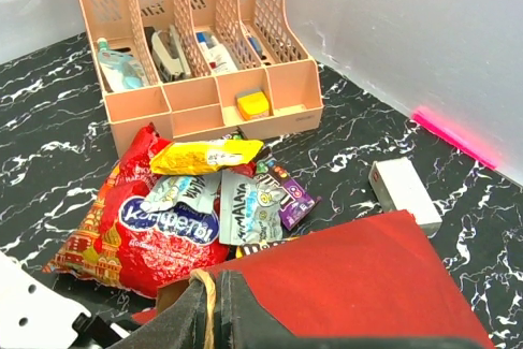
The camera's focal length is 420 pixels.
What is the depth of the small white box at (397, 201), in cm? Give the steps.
True span ≈ 6.0 cm
Edges: (384, 209), (423, 187)
Apparent span = √((423 − 384)² + (209 − 187)²) = 45 px
Distance = focal length × true span ÷ apparent span = 420 × 6.0 ÷ 45 = 56.0 cm
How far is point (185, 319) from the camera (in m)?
0.100
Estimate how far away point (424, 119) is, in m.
0.709
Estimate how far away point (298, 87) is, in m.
0.682
